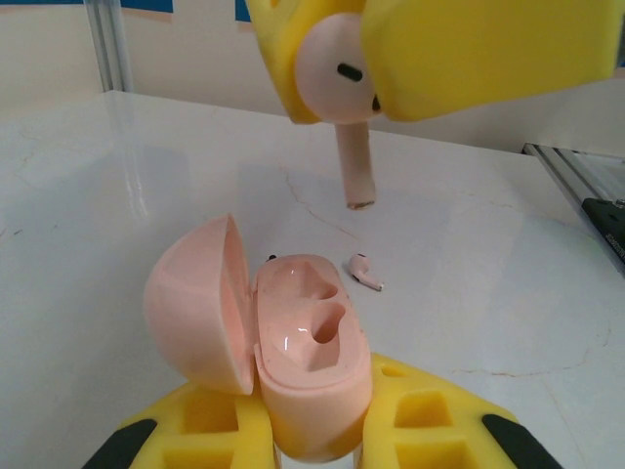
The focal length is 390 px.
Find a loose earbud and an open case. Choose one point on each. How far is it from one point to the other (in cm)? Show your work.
Loose earbud: at (362, 275), depth ≈ 28.0 cm
Open case: at (314, 386), depth ≈ 6.4 cm
Gap in the image plane ≈ 3.6 cm
Depth gap = 28.0 − 6.4 = 21.6 cm
Distance = √(gap in the image plane² + depth gap²) = √(3.6² + 21.6²) = 21.9 cm
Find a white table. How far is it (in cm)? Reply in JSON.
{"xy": [508, 303], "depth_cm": 27.7}
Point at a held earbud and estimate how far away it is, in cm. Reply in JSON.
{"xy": [330, 73], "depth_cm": 5.8}
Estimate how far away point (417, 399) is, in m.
0.07
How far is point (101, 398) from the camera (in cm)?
18.8
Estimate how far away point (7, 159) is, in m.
0.41
